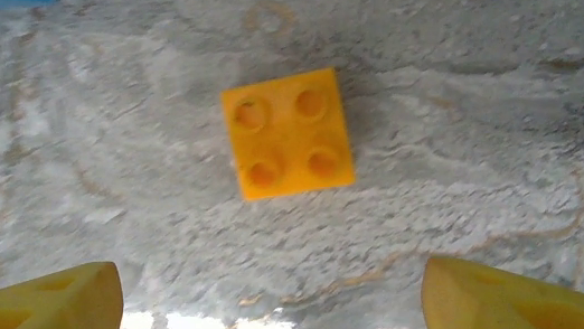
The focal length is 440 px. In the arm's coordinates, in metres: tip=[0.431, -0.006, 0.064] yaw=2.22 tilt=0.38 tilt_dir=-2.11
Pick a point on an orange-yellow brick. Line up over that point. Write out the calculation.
Orange-yellow brick: at (288, 133)
Where the gripper would land: (293, 213)
Error right in the image ≈ 0.002 m
Error up in the image ≈ 0.029 m
Image right, in the arm's axes = (cos(yaw), sin(yaw)) = (cos(2.22), sin(2.22)) = (-0.605, 0.797)
Image up, in the arm's axes = (-sin(yaw), cos(yaw)) = (-0.797, -0.605)
Move = error right * image right + error up * image up = 0.002 * (-0.605, 0.797) + 0.029 * (-0.797, -0.605) = (-0.024, -0.016) m
Goal = tip + move = (0.431, -0.006) + (-0.024, -0.016) = (0.407, -0.022) m
Length of the move = sqrt((-0.024)^2 + (-0.016)^2) = 0.029 m
Lined up already (within 0.02 m)? 0.029 >= 0.02, so no
